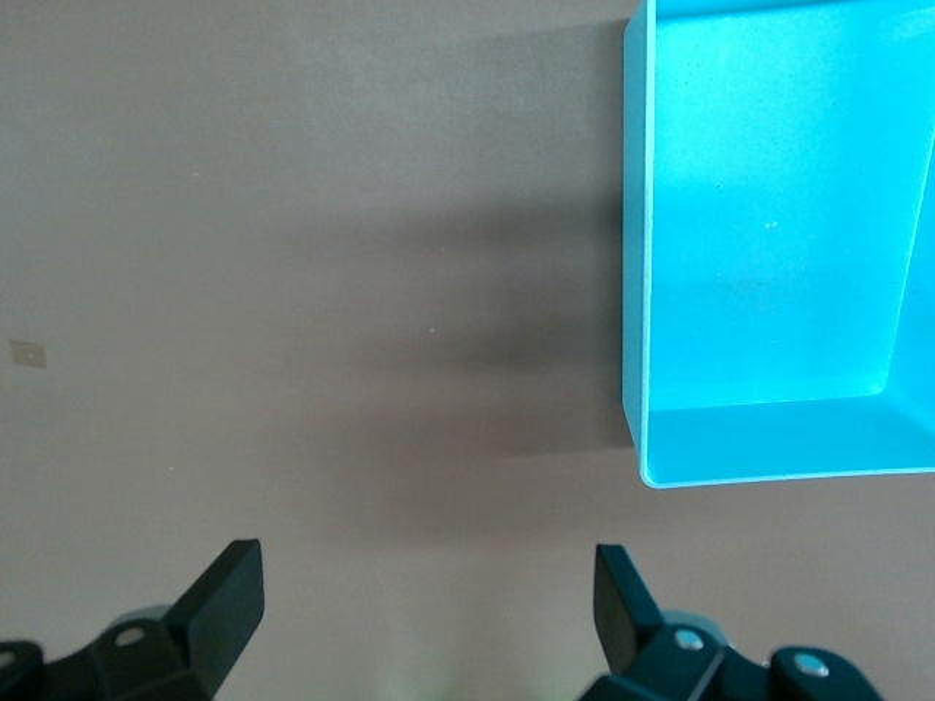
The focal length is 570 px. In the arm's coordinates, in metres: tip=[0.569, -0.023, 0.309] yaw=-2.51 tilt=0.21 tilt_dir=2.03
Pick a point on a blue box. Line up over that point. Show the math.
Blue box: at (780, 116)
Where the gripper would land: (467, 303)
Error right in the image ≈ 0.229 m
Error up in the image ≈ 0.139 m
Image right, in the arm's axes = (cos(yaw), sin(yaw)) = (cos(-2.51), sin(-2.51)) = (-0.807, -0.590)
Image up, in the arm's axes = (-sin(yaw), cos(yaw)) = (0.590, -0.807)
Move = error right · image right + error up · image up = 0.229 · (-0.807, -0.590) + 0.139 · (0.590, -0.807) = (-0.103, -0.247) m
New position = tip + move = (0.569, -0.023) + (-0.103, -0.247) = (0.466, -0.270) m
Distance to move = √((-0.103)² + (-0.247)²) = 0.268 m
Lined up already (within 0.02 m)? 0.268 ≥ 0.02, so no
